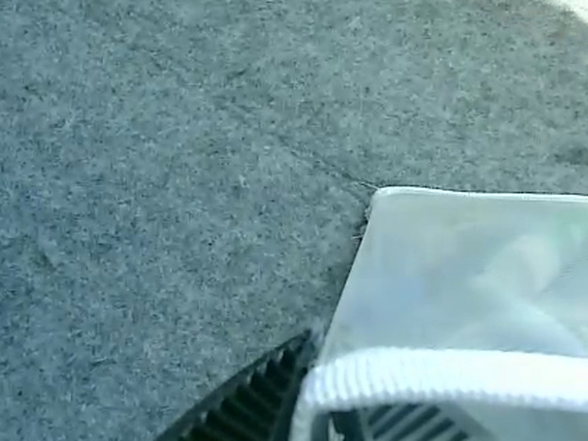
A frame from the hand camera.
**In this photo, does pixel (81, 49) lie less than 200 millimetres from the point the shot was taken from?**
no

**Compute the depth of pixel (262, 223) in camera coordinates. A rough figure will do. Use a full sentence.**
Pixel (262, 223) sits 295 millimetres from the camera.

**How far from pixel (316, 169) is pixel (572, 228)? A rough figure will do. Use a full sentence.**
Taking depth into account, pixel (572, 228) and pixel (316, 169) are 125 millimetres apart.

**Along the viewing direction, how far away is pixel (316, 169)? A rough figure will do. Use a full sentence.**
From the viewpoint of this photo, pixel (316, 169) is 307 millimetres away.

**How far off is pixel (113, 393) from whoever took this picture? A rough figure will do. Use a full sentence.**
The camera sees pixel (113, 393) at a depth of 263 millimetres.

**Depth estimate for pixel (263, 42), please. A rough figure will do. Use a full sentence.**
The scene depth at pixel (263, 42) is 337 millimetres.

